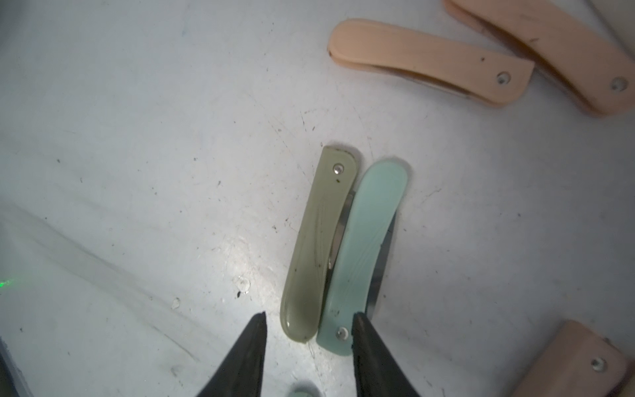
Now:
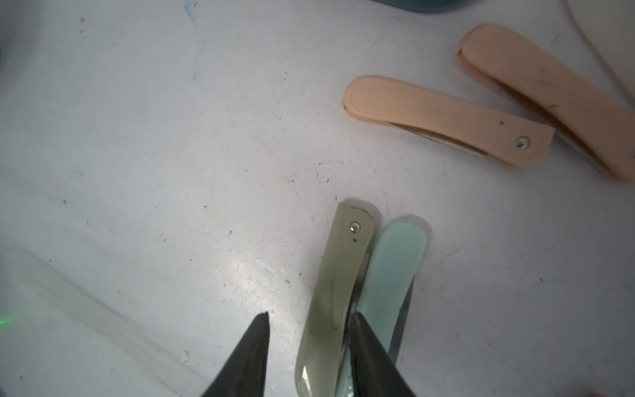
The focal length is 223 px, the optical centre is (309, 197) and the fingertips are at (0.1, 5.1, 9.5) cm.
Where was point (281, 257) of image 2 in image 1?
[268, 204]
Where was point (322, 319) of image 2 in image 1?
[307, 257]
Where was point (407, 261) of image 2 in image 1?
[388, 199]
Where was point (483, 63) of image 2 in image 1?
[465, 1]
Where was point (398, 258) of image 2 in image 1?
[379, 198]
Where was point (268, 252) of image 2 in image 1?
[256, 200]
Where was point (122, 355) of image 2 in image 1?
[116, 304]
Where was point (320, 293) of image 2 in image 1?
[304, 234]
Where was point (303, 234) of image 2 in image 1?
[289, 181]
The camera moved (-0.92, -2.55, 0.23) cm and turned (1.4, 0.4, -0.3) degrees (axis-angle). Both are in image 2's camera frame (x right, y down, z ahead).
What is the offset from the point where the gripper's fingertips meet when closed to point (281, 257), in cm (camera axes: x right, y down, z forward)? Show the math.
In image 1: (268, 204)
Lens distortion: small, but non-square pixels can throw off triangulation
Depth ~ 13.0 cm
Right of the camera ~ -1.7 cm
Down from the camera ~ 3.2 cm
From the fingertips = (right, down, depth) - fingertips = (-1.7, 3.2, 13.0) - (0.1, 5.1, 9.5) = (-1.8, -1.9, 3.5) cm
Would the fingertips close on that exact spot? no
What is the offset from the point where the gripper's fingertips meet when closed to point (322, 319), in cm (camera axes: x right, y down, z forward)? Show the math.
In image 1: (307, 257)
Lens distortion: small
Without the rotation = (307, 257) rotated by (-1.4, -0.4, 0.3) degrees = (305, 263)
Parallax in y = 263 - 319 = -56 px
Pixels from centre = 263 - 197 = 66 px
Depth = (focal length * move down - pixels from centre * move ahead) / parallax = (223 * (-2.55) - 66 * 0.23) / (-56) = (-568.65 - 15.18) / (-56) = -583.83 / (-56) = 10.4 cm
Right of the camera ~ 0.6 cm
Down from the camera ~ 5.3 cm
From the fingertips = (right, down, depth) - fingertips = (0.6, 5.3, 10.4) - (0.1, 5.1, 9.5) = (0.5, 0.2, 0.9) cm
Would the fingertips close on that exact spot? maybe
